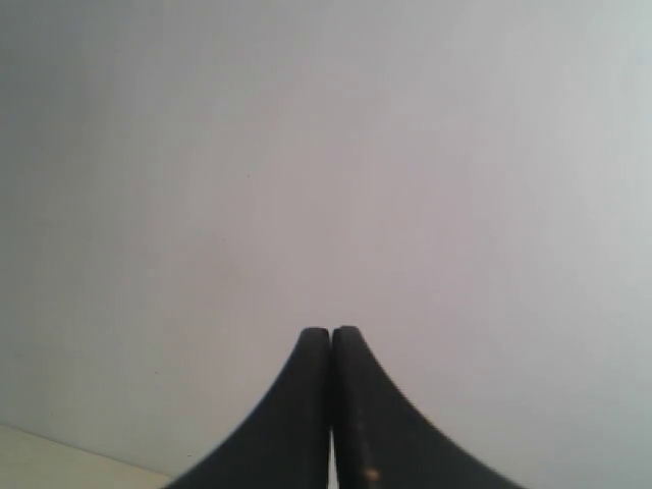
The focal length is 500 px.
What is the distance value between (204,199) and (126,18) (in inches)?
11.45

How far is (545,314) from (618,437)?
0.239 m

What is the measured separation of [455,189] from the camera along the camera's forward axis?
75.7cm

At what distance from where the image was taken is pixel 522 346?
793mm

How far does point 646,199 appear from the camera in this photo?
740 millimetres

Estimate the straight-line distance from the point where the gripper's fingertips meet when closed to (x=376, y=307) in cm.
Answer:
69.1

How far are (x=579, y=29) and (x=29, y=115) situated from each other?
2.727 feet

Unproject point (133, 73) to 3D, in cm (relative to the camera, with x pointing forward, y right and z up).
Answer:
(77.0, -29.0, 23.0)

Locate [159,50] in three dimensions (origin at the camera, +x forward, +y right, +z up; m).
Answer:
(0.761, -0.249, 0.263)

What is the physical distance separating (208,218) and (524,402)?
1.908ft

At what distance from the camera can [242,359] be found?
0.829 metres

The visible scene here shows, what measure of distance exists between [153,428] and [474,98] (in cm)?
74.1

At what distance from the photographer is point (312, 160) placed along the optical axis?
76.5 cm

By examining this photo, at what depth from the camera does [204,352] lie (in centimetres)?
83.2

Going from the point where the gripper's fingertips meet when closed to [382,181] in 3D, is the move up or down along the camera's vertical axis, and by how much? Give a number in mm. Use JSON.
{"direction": "up", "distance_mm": 100}

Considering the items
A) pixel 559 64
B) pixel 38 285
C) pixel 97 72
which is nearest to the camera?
pixel 559 64

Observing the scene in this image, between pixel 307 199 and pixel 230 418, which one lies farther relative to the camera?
pixel 230 418

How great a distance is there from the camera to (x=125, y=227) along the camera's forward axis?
2.661ft

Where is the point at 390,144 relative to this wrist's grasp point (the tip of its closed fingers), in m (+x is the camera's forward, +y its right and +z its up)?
(0.631, 0.097, 0.155)

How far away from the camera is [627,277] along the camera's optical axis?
29.90 inches

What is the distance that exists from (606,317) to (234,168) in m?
0.614

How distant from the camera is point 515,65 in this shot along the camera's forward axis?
28.49 inches

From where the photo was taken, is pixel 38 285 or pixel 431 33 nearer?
pixel 431 33

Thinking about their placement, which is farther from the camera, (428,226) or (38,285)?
(38,285)

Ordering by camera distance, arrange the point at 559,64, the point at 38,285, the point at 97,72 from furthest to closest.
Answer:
1. the point at 38,285
2. the point at 97,72
3. the point at 559,64

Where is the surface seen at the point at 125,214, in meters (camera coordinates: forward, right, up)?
(0.807, -0.318, 0.017)

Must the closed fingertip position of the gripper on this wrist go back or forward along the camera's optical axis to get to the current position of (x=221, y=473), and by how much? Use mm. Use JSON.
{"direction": "back", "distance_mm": 58}
